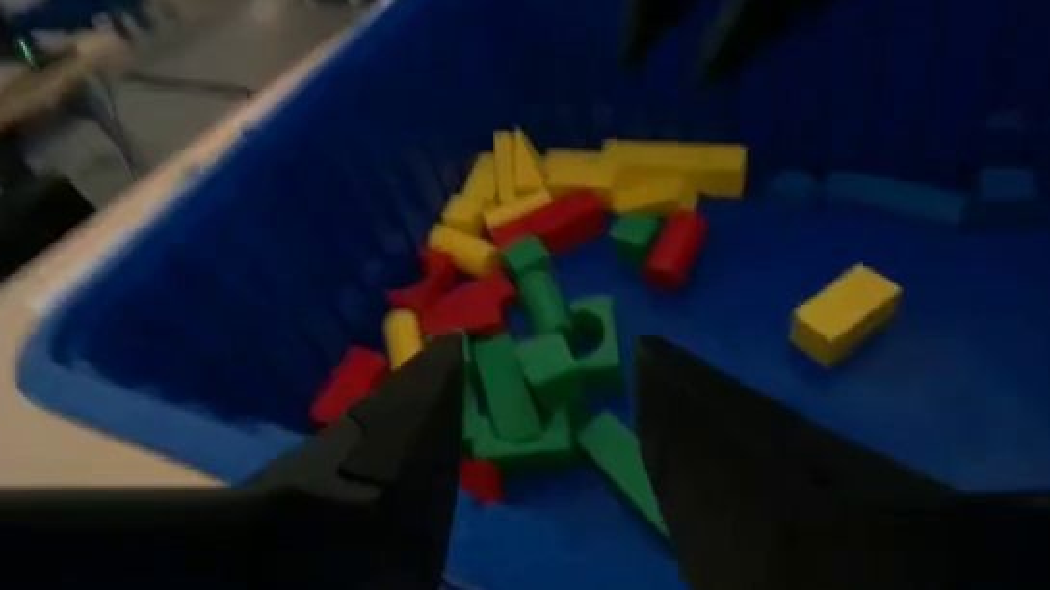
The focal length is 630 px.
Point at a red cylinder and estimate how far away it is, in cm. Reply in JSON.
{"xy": [682, 234], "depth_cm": 46.9}
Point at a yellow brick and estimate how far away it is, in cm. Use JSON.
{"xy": [846, 311], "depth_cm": 38.8}
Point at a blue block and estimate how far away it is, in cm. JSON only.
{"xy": [927, 203], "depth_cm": 42.7}
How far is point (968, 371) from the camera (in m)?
0.371
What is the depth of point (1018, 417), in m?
0.345
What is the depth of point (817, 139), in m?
0.442
